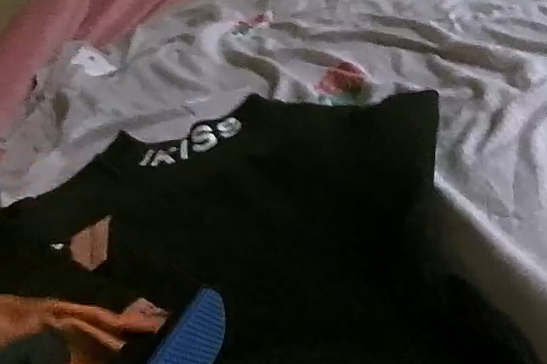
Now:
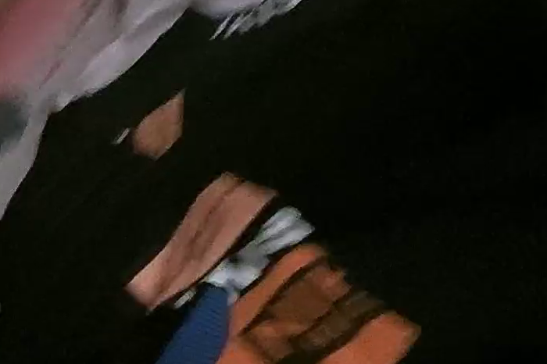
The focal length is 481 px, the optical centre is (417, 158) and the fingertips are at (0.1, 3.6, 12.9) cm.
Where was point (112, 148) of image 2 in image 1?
[52, 252]
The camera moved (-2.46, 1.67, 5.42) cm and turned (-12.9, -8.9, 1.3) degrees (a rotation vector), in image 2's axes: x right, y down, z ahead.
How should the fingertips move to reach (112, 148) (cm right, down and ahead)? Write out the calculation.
In image 1: (52, 252)
Lens distortion: too large to triangulate
Estimated depth: about 27.1 cm
Right of the camera: about -20.1 cm
Down from the camera: about -0.7 cm
Offset = (right, down, depth) - fingertips = (-20.1, -0.7, 27.1) - (0.1, 3.6, 12.9) = (-20.2, -4.3, 14.2) cm
Between the fingers? no
